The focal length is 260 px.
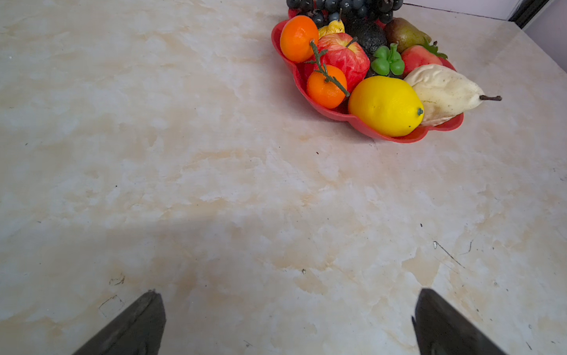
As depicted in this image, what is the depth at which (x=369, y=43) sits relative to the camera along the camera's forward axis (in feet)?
1.138

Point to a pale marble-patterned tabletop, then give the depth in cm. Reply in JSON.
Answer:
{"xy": [149, 136], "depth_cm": 25.9}

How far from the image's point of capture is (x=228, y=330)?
200mm

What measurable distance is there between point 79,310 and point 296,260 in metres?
0.157

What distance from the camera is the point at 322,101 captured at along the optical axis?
0.270 meters

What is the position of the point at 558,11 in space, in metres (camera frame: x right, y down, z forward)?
(0.659, -0.373, 0.603)

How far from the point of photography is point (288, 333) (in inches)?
8.16

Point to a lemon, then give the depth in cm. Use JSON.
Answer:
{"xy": [385, 106], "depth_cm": 26.0}

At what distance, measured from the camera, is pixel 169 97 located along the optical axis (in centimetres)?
28.6

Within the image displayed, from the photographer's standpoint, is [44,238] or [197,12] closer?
[44,238]

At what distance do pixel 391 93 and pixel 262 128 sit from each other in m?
0.139

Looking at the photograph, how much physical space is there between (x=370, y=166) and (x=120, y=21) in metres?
0.355

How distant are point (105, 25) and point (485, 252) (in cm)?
49.9

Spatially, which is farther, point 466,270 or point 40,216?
point 466,270

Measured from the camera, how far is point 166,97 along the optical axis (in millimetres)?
285

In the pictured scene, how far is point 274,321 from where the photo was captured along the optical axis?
20.9 cm

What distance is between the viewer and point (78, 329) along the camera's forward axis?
0.181m

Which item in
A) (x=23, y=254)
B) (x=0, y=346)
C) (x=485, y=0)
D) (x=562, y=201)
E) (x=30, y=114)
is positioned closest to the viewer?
(x=0, y=346)

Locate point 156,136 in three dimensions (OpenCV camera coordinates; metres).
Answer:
(-0.125, -0.039, 0.260)
